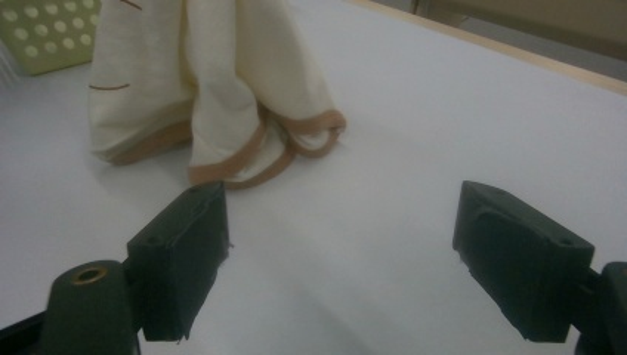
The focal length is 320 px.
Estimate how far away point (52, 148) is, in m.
0.23
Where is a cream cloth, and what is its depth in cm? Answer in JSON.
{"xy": [207, 76], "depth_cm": 16.7}
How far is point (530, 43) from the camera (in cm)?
170.6
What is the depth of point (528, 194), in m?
0.21
